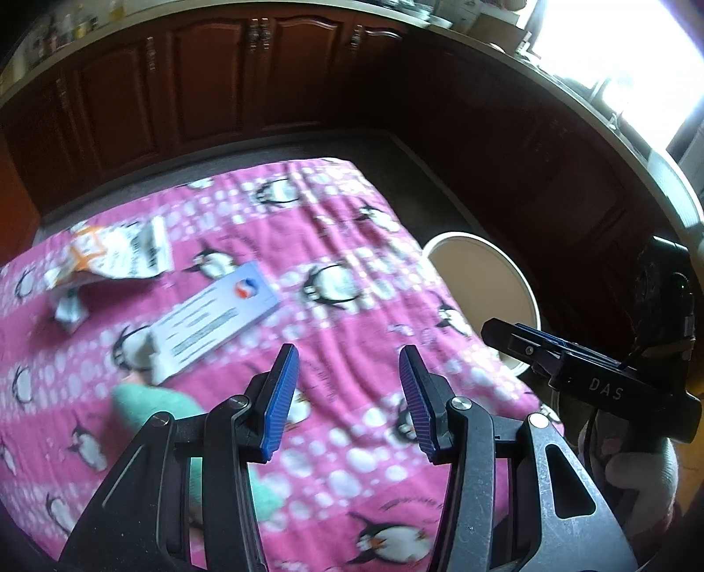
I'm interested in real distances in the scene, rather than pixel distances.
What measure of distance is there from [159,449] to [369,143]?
157.6cm

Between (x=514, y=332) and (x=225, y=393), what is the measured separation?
0.681 feet

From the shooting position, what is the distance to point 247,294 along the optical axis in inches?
8.20

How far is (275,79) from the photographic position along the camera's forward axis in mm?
865

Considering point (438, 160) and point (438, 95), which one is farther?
point (438, 160)

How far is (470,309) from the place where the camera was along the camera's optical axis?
1.911ft

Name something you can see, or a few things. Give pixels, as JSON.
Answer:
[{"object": "small paper scrap", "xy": [68, 308]}]

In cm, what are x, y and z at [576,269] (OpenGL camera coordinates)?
(85.6, 7.2, -75.3)

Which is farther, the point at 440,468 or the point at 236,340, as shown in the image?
the point at 236,340

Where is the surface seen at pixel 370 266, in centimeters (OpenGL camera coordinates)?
(2.2, 2.1, -26.8)

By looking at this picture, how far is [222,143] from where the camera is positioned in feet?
3.350

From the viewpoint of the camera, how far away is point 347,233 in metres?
0.284

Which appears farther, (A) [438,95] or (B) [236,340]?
(A) [438,95]

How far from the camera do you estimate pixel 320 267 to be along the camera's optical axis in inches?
10.10

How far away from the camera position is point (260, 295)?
21.2 centimetres

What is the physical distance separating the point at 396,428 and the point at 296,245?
191 mm

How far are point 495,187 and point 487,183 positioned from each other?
4.3 centimetres

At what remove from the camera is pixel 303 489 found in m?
0.154
